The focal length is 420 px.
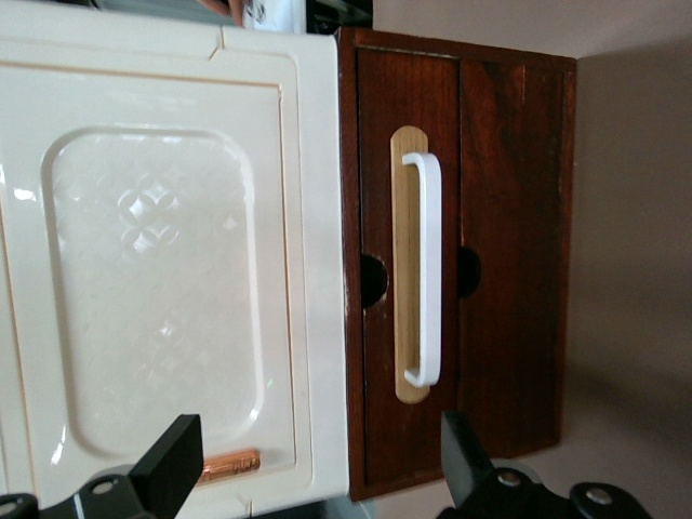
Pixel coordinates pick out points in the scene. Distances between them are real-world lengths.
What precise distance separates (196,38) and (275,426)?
0.838 feet

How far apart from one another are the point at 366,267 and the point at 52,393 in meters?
0.208

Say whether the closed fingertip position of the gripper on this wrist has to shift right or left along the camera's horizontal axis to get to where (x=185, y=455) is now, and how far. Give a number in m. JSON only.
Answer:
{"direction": "left", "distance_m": 0.039}

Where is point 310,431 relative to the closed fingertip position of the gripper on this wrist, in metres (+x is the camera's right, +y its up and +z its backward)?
(-0.015, -0.068, -0.139)

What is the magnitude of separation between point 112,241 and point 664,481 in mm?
386

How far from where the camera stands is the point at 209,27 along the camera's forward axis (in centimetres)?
24.9

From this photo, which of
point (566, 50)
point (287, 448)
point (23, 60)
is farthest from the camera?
point (566, 50)

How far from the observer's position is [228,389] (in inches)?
11.10

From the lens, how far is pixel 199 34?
9.72 inches

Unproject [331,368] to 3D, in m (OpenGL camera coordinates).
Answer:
(-0.013, -0.073, -0.300)

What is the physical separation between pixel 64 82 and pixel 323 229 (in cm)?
16.8

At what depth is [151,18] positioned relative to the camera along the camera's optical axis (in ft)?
0.787

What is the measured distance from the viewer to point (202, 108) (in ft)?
0.830

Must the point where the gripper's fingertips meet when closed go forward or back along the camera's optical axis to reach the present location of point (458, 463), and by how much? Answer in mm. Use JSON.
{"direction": "back", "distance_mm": 40}

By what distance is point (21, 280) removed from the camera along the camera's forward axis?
0.231m

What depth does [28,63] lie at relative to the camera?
22.1 cm

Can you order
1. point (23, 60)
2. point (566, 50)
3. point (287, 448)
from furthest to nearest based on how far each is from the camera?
point (566, 50) → point (287, 448) → point (23, 60)

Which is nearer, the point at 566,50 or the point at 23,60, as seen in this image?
the point at 23,60

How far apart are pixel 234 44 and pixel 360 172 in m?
0.111

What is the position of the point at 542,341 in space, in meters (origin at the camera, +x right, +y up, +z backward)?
(0.163, -0.064, -0.352)

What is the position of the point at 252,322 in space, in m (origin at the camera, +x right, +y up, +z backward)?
(-0.065, -0.038, -0.281)

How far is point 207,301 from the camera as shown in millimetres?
270

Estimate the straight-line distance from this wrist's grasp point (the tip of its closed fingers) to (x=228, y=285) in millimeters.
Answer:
134

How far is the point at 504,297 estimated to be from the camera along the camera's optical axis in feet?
1.100

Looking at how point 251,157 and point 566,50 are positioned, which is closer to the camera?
point 251,157

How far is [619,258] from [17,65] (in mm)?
392

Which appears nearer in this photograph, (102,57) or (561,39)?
(102,57)
